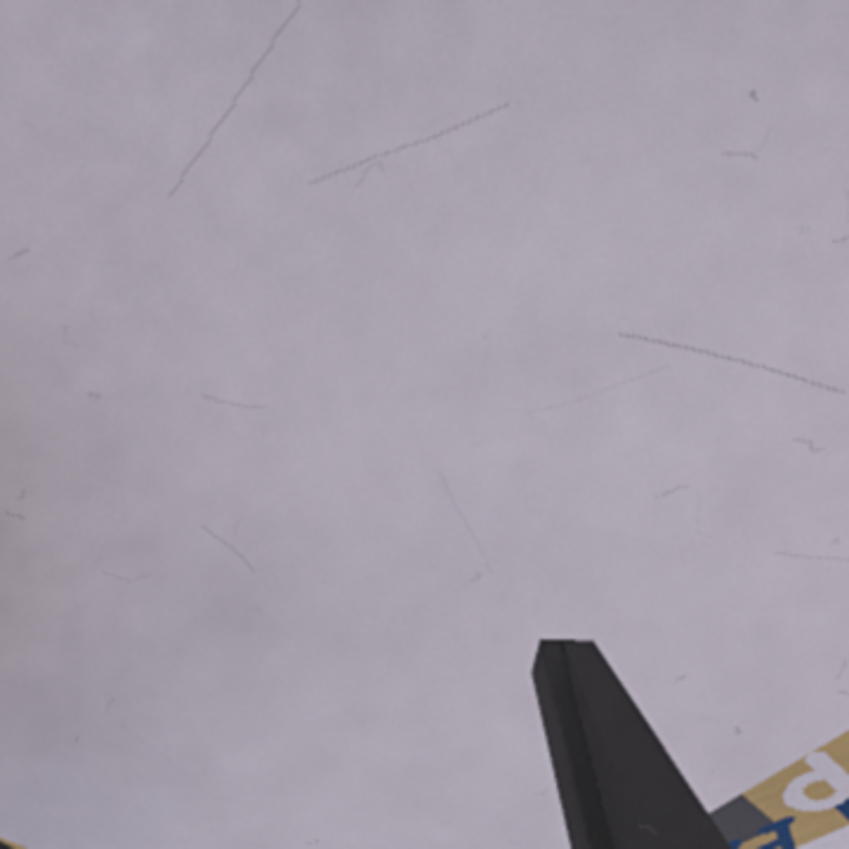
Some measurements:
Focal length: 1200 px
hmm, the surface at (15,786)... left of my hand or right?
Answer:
Left.
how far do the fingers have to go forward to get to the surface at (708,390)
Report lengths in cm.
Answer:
Around 9.4 centimeters.
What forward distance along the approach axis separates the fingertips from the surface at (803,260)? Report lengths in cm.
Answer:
Around 9.4 centimeters.
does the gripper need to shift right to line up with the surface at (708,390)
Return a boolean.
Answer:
True
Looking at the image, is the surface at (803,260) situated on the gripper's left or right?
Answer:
Right.
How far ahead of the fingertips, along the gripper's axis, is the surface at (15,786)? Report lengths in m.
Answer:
Around 0.092 meters.
